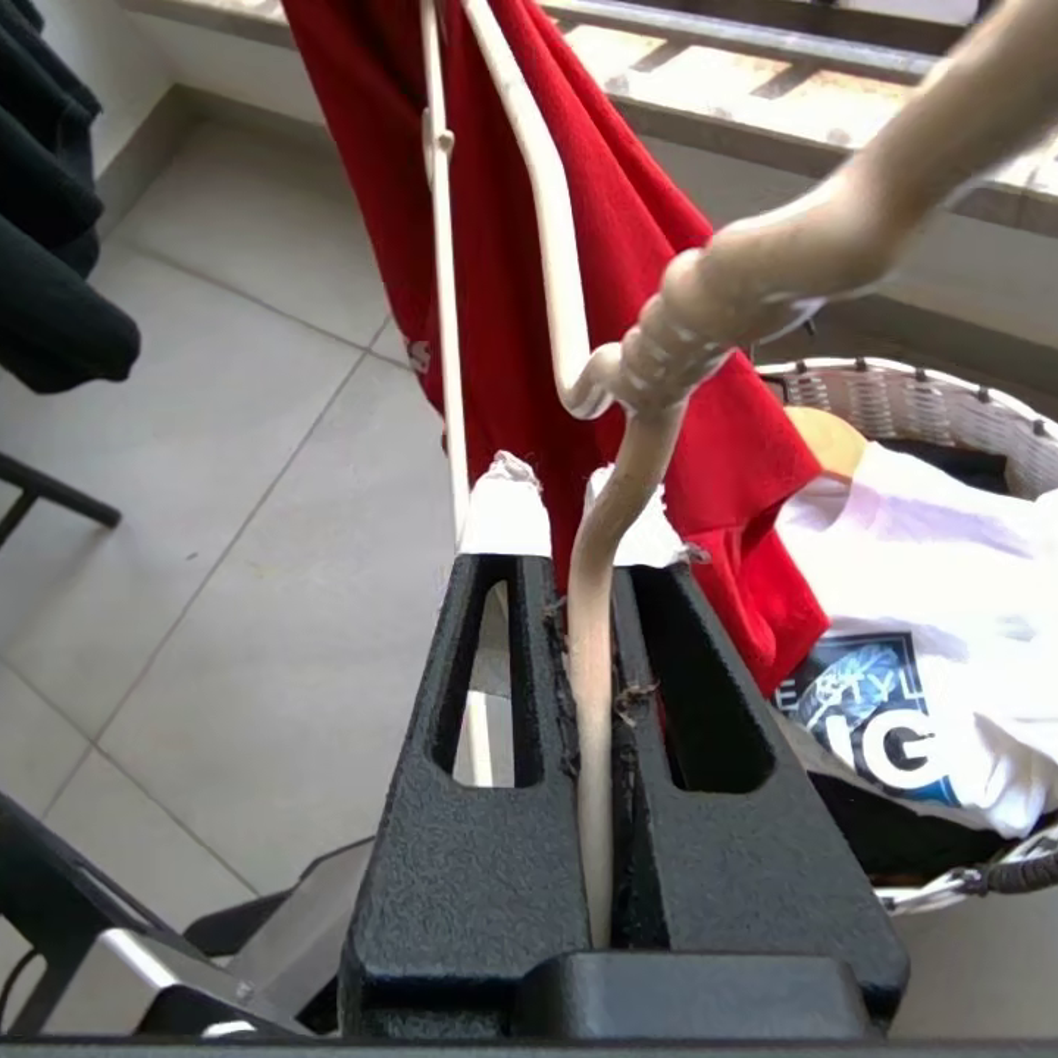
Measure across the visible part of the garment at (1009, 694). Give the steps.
True size ≈ 19.3 cm
Opposite edges: (991, 828), (1038, 498)
Apparent size = sqrt((1038 - 991)^2 + (828 - 498)^2) = 333 px
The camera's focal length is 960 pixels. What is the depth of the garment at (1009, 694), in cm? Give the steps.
Depth = focal length * true size / apparent size = 960 * 19.3 / 333 = 55.6 cm
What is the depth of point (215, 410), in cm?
133.4
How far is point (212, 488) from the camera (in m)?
1.283
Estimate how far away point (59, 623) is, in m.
1.288
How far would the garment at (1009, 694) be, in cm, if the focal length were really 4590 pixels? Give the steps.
Depth = focal length * true size / apparent size = 4590 * 19.3 / 333 = 266.0 cm
